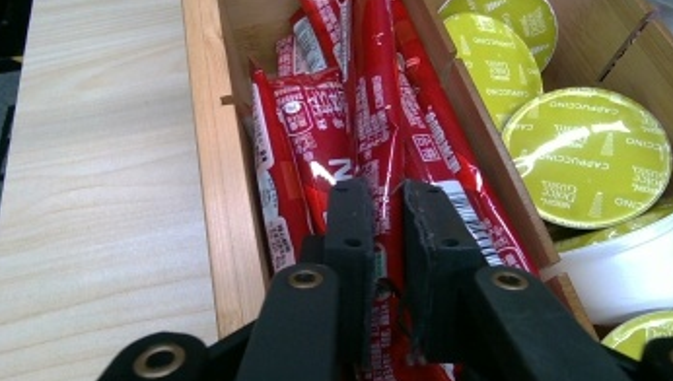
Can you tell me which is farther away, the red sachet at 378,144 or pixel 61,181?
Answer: Pixel 61,181.
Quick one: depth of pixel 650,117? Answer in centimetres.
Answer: Approximately 13.8 cm.
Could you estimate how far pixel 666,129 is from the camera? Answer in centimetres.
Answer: Approximately 13.6 cm.
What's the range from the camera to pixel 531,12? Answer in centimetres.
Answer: Approximately 16.9 cm.
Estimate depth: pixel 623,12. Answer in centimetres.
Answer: Approximately 14.4 cm.
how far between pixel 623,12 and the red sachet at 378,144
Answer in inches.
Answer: Approximately 4.5 in.
